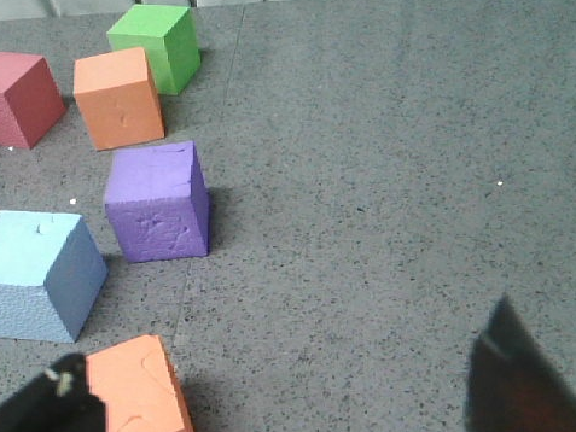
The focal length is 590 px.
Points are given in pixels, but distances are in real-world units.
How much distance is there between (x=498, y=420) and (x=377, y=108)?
45.3 cm

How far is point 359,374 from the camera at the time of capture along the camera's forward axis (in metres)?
0.35

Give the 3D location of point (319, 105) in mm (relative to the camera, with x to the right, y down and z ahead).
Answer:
(29, -101, 549)

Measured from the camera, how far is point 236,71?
0.60 metres

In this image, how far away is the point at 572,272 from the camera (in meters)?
0.39

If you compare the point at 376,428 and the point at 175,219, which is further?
the point at 175,219

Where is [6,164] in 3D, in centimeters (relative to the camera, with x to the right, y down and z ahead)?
(-25.0, -4.5, 52.4)

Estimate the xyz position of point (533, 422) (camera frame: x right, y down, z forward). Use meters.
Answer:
(0.038, 0.032, 0.094)

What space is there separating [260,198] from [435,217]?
133 mm

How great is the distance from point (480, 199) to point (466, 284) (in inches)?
3.23

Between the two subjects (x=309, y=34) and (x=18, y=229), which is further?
(x=309, y=34)

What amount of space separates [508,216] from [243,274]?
0.633 feet

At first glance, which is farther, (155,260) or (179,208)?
(155,260)

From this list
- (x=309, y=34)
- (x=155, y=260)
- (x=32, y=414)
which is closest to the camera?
(x=32, y=414)

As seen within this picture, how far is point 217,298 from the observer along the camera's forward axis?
39.9 cm

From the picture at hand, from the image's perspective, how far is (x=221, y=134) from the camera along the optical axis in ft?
1.74

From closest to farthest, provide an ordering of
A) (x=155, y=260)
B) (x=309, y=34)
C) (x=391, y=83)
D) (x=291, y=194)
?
1. (x=155, y=260)
2. (x=291, y=194)
3. (x=391, y=83)
4. (x=309, y=34)

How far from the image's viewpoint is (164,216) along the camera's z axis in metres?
0.40

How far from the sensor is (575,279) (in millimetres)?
386

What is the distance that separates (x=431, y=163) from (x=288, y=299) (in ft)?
0.57

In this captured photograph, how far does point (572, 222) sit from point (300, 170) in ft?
0.66

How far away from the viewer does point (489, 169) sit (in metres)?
0.47

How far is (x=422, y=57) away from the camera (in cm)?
59.1
